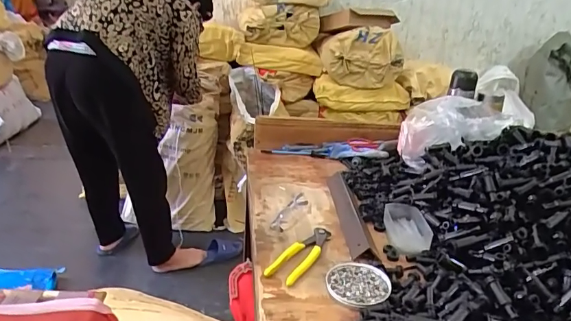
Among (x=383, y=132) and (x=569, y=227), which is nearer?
(x=569, y=227)

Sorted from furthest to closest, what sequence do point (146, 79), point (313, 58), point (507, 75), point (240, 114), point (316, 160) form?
point (507, 75), point (313, 58), point (240, 114), point (146, 79), point (316, 160)

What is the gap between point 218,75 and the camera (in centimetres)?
206.0

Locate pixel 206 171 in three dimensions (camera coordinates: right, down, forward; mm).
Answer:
(-362, 52, 2064)

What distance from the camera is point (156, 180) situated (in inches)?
65.00

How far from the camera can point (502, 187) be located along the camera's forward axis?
0.756m

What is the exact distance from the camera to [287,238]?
0.753 meters

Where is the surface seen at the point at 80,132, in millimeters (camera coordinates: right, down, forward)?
(-728, -101, 1593)

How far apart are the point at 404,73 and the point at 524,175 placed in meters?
1.366

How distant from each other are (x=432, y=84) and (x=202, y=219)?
48.46 inches

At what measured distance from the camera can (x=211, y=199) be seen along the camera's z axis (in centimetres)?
215.0

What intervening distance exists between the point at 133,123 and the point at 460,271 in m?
1.242

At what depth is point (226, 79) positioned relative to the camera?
2.062 meters

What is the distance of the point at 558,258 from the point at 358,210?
0.333 m

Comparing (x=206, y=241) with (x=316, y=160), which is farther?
(x=206, y=241)

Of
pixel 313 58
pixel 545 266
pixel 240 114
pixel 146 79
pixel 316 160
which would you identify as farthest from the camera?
pixel 313 58

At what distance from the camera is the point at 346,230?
781 millimetres

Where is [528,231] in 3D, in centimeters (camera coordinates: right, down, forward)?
(36.5, 10.7, 67.3)

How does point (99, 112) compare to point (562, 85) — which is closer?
point (99, 112)

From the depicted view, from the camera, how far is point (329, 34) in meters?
2.225

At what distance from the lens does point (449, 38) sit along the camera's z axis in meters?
2.525

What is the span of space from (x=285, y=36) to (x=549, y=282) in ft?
5.709

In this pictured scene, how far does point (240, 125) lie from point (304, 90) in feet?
1.666
